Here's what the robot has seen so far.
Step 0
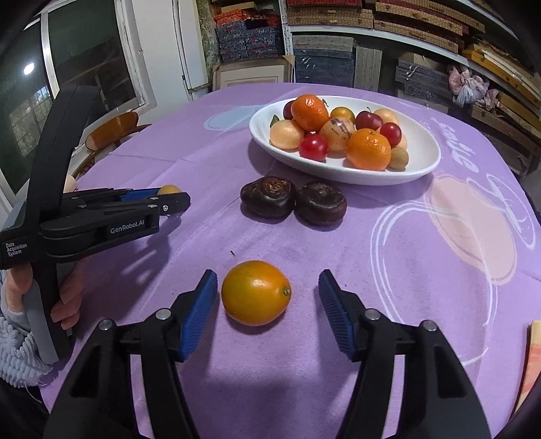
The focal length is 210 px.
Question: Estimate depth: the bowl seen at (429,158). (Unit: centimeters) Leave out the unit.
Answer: 18.0

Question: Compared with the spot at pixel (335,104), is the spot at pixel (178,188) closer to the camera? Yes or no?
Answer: Yes.

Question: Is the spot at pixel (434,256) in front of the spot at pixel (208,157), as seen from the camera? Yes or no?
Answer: Yes.

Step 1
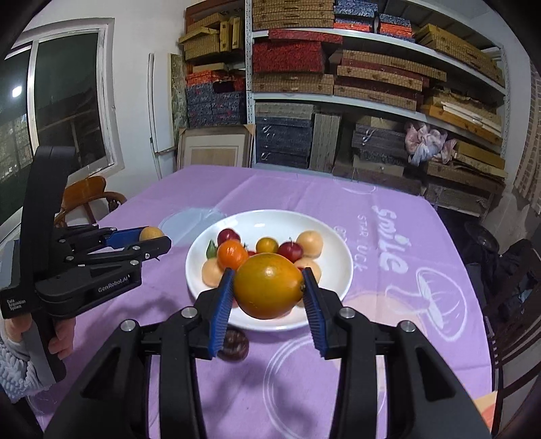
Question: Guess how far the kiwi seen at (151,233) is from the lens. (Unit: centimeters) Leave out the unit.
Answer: 19.0

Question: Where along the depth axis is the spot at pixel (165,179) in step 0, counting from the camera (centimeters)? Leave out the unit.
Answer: 24.6

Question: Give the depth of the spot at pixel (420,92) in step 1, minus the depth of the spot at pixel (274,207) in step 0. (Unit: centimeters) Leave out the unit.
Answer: 61.9

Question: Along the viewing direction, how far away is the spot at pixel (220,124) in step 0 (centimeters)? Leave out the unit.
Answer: 35.8

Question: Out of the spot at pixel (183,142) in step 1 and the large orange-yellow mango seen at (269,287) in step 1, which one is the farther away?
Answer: spot at pixel (183,142) in step 1

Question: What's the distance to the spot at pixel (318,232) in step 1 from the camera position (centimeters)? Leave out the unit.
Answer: 37.2

